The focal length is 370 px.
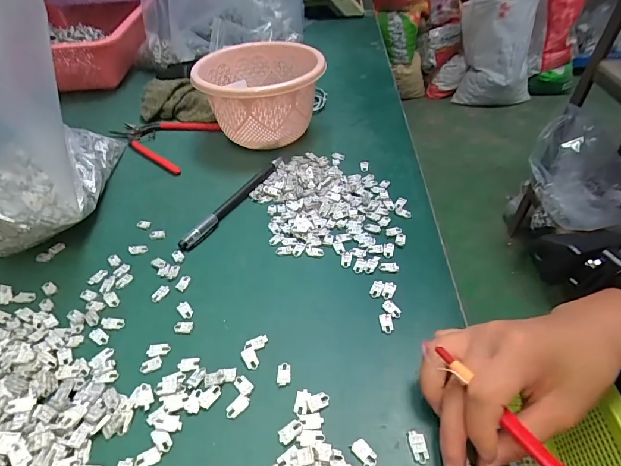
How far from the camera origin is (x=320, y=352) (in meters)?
0.255

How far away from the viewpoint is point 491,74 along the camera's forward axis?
6.946ft

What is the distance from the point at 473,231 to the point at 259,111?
1.227m

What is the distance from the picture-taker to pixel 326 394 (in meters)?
0.232

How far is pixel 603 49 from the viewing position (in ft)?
3.004

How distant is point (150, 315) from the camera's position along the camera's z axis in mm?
284

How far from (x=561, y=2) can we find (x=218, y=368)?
2612 mm

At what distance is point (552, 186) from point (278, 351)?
1.081 metres

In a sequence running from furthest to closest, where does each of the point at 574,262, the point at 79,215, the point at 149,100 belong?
1. the point at 149,100
2. the point at 79,215
3. the point at 574,262

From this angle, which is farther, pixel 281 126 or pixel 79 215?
pixel 281 126

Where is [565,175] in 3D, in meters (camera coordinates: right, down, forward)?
(0.694, -0.156, 1.008)

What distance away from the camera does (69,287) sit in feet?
1.008

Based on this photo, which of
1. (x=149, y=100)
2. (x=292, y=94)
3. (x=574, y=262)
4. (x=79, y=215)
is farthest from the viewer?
(x=149, y=100)

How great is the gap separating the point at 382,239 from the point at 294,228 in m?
0.080

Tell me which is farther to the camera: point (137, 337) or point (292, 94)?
point (292, 94)

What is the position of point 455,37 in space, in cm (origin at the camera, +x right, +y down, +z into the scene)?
(88.9, -119.9, 227.3)

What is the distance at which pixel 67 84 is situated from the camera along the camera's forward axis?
58.6 centimetres

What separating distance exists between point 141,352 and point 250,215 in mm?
157

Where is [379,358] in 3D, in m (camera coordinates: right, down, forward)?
(0.047, 0.085, 0.250)

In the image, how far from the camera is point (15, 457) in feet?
0.686

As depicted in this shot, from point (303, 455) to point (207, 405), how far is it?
6.7cm

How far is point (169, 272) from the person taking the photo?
314 millimetres

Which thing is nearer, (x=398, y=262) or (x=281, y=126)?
(x=398, y=262)
